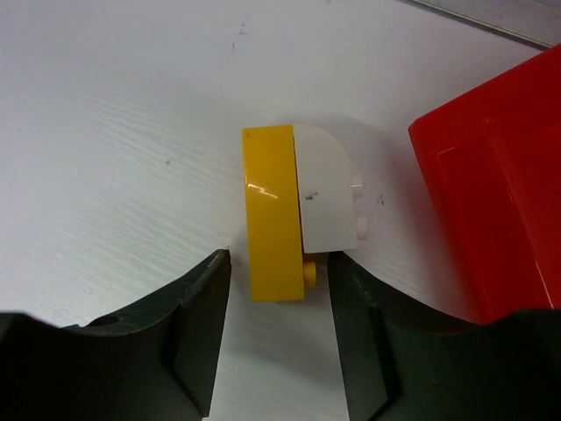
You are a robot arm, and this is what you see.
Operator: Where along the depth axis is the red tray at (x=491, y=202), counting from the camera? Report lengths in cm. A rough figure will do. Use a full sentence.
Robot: In camera coordinates, the red tray at (x=491, y=202) has a depth of 11 centimeters.
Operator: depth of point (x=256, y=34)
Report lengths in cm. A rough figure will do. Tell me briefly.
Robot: The distance between the lens and point (x=256, y=34) is 16 centimeters.
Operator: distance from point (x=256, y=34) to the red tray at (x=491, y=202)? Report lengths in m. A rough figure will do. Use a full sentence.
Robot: In the real scene, point (x=256, y=34) and the red tray at (x=491, y=202) are separated by 0.12 meters, point to point.
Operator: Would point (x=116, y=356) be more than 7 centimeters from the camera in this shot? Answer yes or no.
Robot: no
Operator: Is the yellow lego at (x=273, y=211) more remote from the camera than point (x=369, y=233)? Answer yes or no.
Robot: no
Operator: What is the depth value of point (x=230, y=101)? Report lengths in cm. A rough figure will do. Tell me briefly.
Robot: The distance between the lens and point (x=230, y=101) is 16 centimeters.
